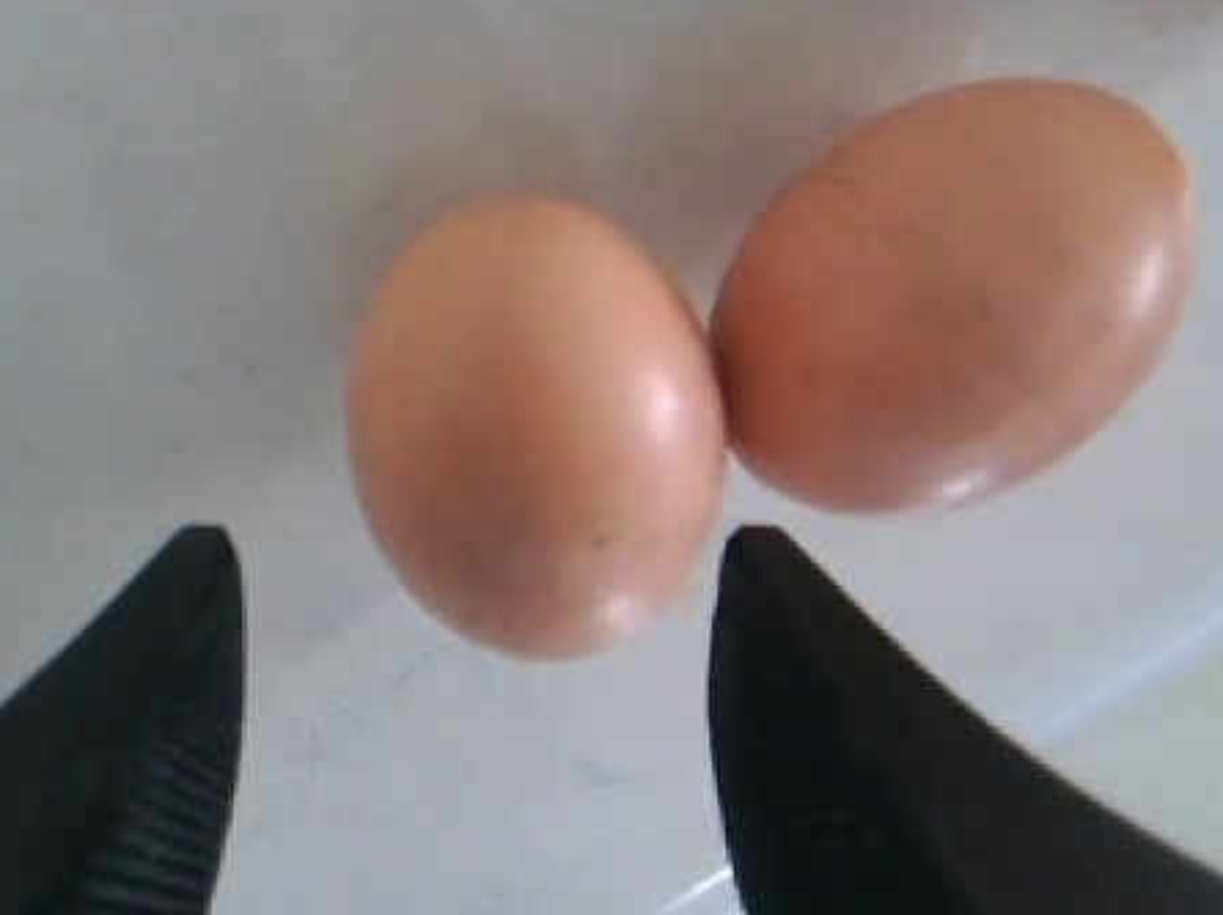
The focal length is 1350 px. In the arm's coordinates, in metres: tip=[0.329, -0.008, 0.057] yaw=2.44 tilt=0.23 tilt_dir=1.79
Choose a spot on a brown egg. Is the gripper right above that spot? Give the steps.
Brown egg: pixel (957, 292)
Spot straight below the gripper: (459, 501)
Gap right in the picture ≈ 0.053 m
Gap up in the picture ≈ 0.016 m
Picture right, in the arm's axes = (cos(yaw), sin(yaw)) = (cos(2.44), sin(2.44)) = (-0.764, 0.645)
Picture up, in the arm's axes = (-sin(yaw), cos(yaw)) = (-0.645, -0.764)
Move = gap right × picture right + gap up × picture up = 0.053 × (-0.764, 0.645) + 0.016 × (-0.645, -0.764) = (-0.051, 0.022) m
Target = tip + move = (0.329, -0.008) + (-0.051, 0.022) = (0.278, 0.014) m
Distance to move = √((-0.051)² + 0.022²) = 0.056 m
Lined up (within 0.02 m)? 0.056 ≥ 0.02, so no
